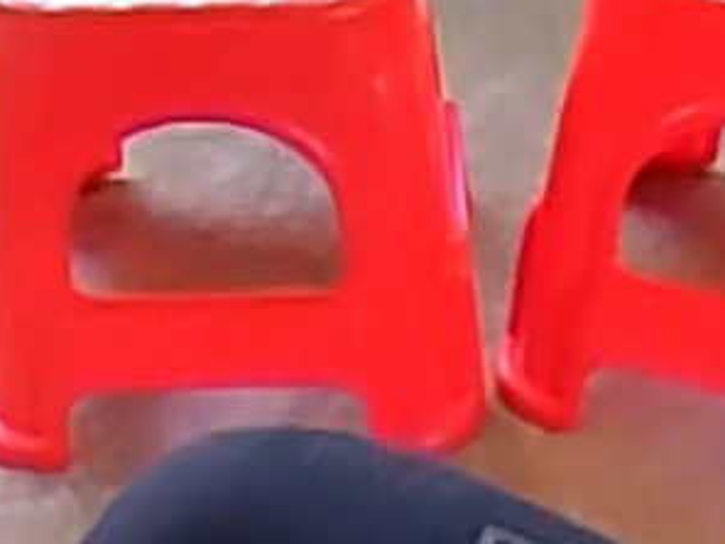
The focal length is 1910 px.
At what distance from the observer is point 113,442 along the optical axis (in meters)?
1.218

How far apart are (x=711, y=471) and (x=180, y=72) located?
0.418 meters

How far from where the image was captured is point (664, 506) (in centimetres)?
122.0

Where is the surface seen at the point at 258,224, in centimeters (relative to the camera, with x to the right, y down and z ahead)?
(-8.0, -3.7, 145.8)

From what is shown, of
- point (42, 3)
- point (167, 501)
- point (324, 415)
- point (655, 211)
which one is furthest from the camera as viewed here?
point (655, 211)

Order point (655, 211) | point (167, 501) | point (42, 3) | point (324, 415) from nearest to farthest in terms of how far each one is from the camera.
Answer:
1. point (167, 501)
2. point (42, 3)
3. point (324, 415)
4. point (655, 211)

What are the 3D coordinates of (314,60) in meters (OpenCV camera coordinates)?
(-0.028, -0.124, 1.110)

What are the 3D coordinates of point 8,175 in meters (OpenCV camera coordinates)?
(-0.219, -0.060, 1.181)

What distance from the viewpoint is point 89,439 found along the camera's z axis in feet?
4.003

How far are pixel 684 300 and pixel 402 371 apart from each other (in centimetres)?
19.2

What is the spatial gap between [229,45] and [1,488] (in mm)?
322

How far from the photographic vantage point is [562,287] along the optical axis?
1.217m

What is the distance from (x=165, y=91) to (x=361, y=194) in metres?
0.136

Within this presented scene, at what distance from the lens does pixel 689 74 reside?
1.127 meters

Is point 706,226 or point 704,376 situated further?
point 706,226

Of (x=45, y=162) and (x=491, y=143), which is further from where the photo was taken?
(x=491, y=143)

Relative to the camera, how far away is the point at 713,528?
1.209 m

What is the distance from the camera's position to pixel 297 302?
1.160 meters

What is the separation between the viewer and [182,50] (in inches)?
44.64

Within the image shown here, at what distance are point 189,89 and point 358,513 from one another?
0.652 metres

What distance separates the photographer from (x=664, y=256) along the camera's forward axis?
1.440 metres

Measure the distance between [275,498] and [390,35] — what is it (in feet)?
2.208

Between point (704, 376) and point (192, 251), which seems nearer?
point (704, 376)
